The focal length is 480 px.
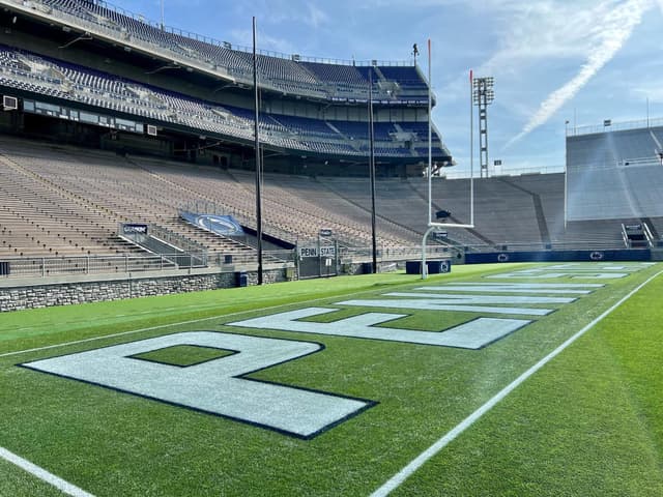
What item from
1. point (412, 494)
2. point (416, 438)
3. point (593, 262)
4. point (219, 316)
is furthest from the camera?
point (593, 262)

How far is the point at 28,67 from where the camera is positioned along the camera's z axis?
2709 cm

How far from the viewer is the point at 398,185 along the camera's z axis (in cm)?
4809

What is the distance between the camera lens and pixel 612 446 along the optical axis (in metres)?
2.81

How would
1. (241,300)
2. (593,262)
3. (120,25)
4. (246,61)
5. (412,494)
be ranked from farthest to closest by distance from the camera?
(246,61)
(120,25)
(593,262)
(241,300)
(412,494)

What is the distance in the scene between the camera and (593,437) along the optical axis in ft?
9.67

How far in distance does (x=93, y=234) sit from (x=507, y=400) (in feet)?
58.6

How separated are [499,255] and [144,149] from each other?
83.9 ft

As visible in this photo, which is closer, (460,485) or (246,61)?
(460,485)

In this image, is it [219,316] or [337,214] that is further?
[337,214]

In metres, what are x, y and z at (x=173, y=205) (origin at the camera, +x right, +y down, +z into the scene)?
(-8.50, -2.31, 25.94)

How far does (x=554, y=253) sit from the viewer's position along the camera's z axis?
31.3 m

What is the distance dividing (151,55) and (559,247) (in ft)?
105

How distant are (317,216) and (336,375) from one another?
30370mm

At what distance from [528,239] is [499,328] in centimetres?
3289

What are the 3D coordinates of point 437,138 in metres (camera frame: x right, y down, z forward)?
(11.16, -11.60, 50.66)

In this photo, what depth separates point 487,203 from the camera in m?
43.2

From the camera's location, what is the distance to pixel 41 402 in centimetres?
391

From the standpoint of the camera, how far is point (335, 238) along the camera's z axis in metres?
29.7

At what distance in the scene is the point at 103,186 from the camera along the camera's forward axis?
81.1ft

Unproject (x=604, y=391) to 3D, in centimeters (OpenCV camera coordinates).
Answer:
(214, 113, 378)

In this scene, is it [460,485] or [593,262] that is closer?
[460,485]

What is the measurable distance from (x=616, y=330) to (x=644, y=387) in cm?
274
